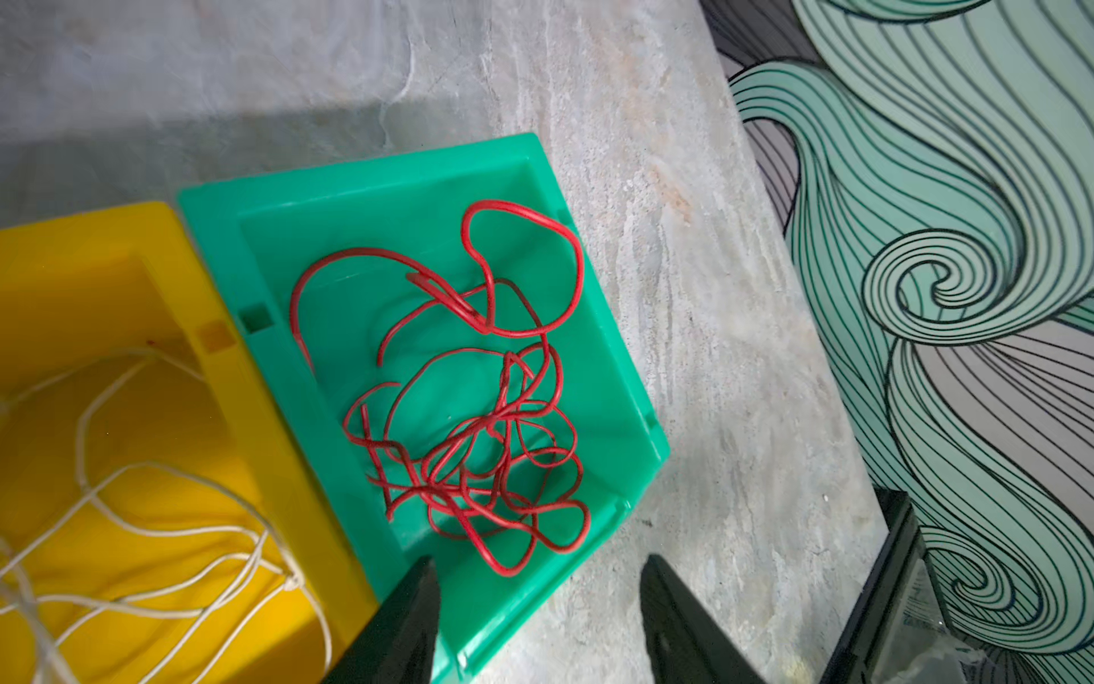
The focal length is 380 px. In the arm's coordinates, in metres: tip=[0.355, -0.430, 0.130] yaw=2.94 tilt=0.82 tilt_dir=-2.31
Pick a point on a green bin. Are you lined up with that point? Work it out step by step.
Green bin: pixel (366, 172)
Spot straight below the gripper: (455, 526)
Error right in the picture ≈ -0.044 m
Error up in the picture ≈ 0.107 m
Picture right, in the arm's axes = (cos(yaw), sin(yaw)) = (cos(2.94), sin(2.94)) = (-0.980, 0.200)
Picture up, in the arm's axes = (-sin(yaw), cos(yaw)) = (-0.200, -0.980)
Move = error right × picture right + error up × picture up = -0.044 × (-0.980, 0.200) + 0.107 × (-0.200, -0.980) = (0.022, -0.114) m
Goal = tip + move = (0.355, -0.430) + (0.022, -0.114) = (0.377, -0.544) m
Length of the move = √(0.022² + (-0.114)²) = 0.116 m
Lined up (within 0.02 m)? 0.116 ≥ 0.02, so no
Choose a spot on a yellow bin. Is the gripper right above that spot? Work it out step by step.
Yellow bin: pixel (89, 248)
Spot straight below the gripper: (455, 526)
Error right in the picture ≈ -0.101 m
Error up in the picture ≈ 0.072 m
Picture right, in the arm's axes = (cos(yaw), sin(yaw)) = (cos(2.94), sin(2.94)) = (-0.980, 0.200)
Picture up, in the arm's axes = (-sin(yaw), cos(yaw)) = (-0.200, -0.980)
Move = error right × picture right + error up × picture up = -0.101 × (-0.980, 0.200) + 0.072 × (-0.200, -0.980) = (0.085, -0.091) m
Goal = tip + move = (0.355, -0.430) + (0.085, -0.091) = (0.440, -0.521) m
Length of the move = √(0.085² + (-0.091)²) = 0.125 m
Lined up (within 0.02 m)? 0.125 ≥ 0.02, so no
